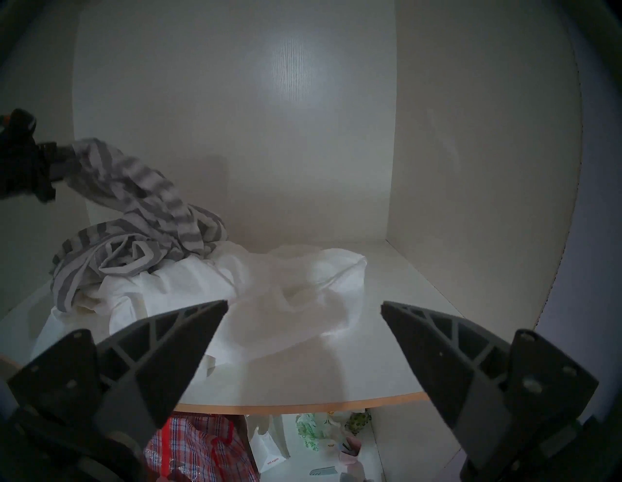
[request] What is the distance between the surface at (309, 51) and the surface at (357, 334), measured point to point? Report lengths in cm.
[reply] About 65.0 centimetres.
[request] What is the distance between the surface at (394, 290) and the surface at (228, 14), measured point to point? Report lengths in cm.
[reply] About 77.0 centimetres.
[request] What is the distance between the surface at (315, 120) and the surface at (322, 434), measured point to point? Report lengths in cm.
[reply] About 109.8 centimetres.
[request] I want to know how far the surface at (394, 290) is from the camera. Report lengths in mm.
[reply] About 463 millimetres.
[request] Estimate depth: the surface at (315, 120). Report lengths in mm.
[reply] About 606 millimetres.
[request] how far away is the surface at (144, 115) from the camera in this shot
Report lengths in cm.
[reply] About 57.3 centimetres.
